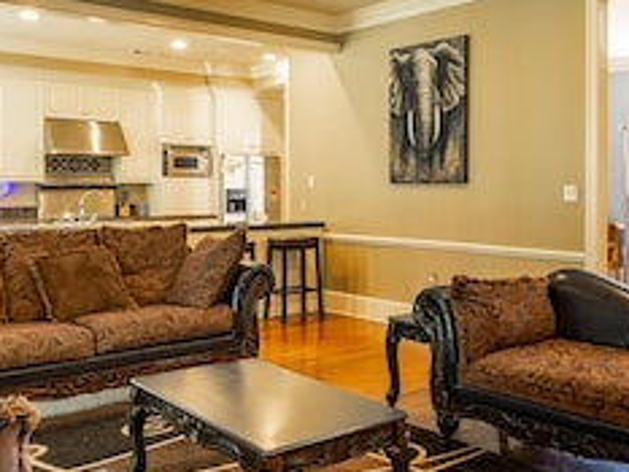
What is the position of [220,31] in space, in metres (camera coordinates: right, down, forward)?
(-0.72, -1.71, 6.62)

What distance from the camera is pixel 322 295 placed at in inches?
289

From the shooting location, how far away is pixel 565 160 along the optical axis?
17.0ft

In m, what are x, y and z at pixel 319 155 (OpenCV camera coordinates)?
(0.11, -0.80, 7.68)

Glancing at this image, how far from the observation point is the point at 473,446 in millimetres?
3467

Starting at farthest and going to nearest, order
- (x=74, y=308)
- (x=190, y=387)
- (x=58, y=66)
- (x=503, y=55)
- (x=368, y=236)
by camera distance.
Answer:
1. (x=58, y=66)
2. (x=368, y=236)
3. (x=503, y=55)
4. (x=74, y=308)
5. (x=190, y=387)

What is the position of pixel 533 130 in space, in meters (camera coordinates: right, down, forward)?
(1.62, -0.78, 5.44)

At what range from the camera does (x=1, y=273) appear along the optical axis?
4.64 m

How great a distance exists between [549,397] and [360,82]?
183 inches

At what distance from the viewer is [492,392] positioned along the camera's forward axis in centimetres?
320

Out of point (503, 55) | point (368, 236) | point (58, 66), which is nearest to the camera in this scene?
point (503, 55)

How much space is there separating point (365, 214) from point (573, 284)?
3.59m

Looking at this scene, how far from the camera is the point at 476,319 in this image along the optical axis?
337 cm

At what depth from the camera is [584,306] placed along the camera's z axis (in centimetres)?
352

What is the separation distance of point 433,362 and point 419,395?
3.02ft

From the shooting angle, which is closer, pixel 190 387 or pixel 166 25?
pixel 190 387

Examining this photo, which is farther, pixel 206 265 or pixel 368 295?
pixel 368 295

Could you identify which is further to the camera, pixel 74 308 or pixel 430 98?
pixel 430 98

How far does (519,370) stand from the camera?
10.1 ft

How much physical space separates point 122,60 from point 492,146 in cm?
511

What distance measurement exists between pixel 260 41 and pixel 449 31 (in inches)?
68.9

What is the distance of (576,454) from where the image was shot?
2.87 m

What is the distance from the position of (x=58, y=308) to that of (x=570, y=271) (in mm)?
2812
